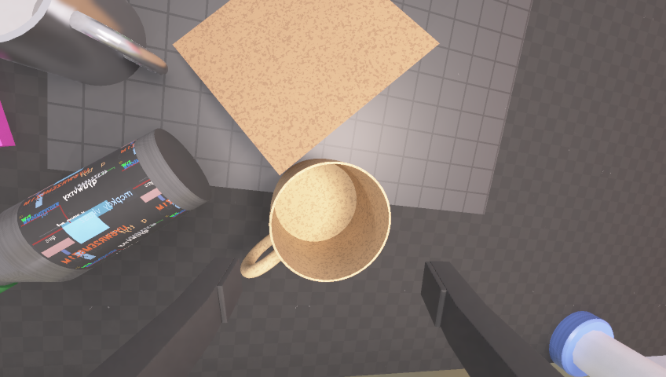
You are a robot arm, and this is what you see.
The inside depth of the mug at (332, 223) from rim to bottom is 7.6 centimeters.
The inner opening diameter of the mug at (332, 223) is 8.8 centimeters.
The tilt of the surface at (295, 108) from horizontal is 28 degrees.
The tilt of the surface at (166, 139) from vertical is 0 degrees.
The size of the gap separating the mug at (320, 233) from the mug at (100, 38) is 11.0 centimeters.
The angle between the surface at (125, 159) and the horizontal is 39 degrees.
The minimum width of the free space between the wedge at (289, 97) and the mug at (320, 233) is 0.5 centimeters.
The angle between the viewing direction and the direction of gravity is 16 degrees.
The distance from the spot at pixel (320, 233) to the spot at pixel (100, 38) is 21.6 centimeters.
